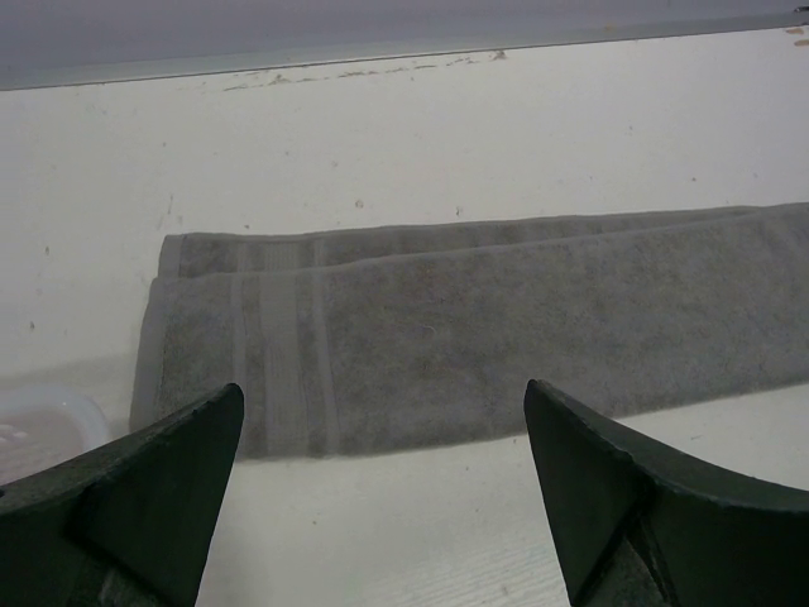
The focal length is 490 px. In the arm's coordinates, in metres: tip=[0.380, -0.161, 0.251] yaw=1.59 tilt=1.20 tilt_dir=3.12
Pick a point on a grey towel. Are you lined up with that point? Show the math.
Grey towel: at (392, 353)
Going straight down, the gripper lands at: (360, 449)
Gap right in the picture ≈ 0.023 m
Gap up in the picture ≈ 0.075 m
Picture right, in the arm's axes = (cos(yaw), sin(yaw)) = (cos(1.59), sin(1.59)) = (-0.019, 1.000)
Picture up, in the arm's axes = (-sin(yaw), cos(yaw)) = (-1.000, -0.019)
Move = gap right · picture right + gap up · picture up = 0.023 · (-0.019, 1.000) + 0.075 · (-1.000, -0.019) = (-0.075, 0.022) m
Goal = tip + move = (0.380, -0.161) + (-0.075, 0.022) = (0.305, -0.139) m
Distance to move = √((-0.075)² + 0.022²) = 0.078 m
Lined up (within 0.02 m)? 0.078 ≥ 0.02, so no
